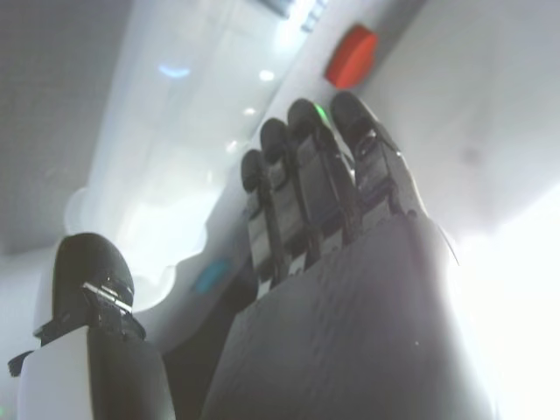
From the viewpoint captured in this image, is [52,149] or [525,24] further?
[525,24]

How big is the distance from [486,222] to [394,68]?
0.242m

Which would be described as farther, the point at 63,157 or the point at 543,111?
the point at 543,111

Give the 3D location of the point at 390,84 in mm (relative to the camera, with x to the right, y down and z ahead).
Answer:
(126, -192, 398)

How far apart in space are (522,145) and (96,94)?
42.2 cm

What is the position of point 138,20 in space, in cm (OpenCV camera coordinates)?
(-7.9, -9.9, 13.9)

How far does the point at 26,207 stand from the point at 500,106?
0.461 meters

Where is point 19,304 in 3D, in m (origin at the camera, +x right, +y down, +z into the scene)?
(-0.214, 0.062, 0.215)

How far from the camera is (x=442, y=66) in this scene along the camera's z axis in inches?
14.55

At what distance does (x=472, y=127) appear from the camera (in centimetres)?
36.2

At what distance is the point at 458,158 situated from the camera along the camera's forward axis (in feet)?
1.224

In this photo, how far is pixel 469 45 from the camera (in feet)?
1.157

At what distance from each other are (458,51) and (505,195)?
0.191 meters

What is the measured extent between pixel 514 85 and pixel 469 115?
5.5 cm

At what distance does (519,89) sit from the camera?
335 millimetres

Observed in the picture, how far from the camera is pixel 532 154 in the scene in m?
0.340

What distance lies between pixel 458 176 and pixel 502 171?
0.048 m

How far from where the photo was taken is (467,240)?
15.21 inches

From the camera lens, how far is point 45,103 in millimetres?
135

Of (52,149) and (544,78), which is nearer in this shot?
(52,149)

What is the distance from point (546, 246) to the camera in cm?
35.0
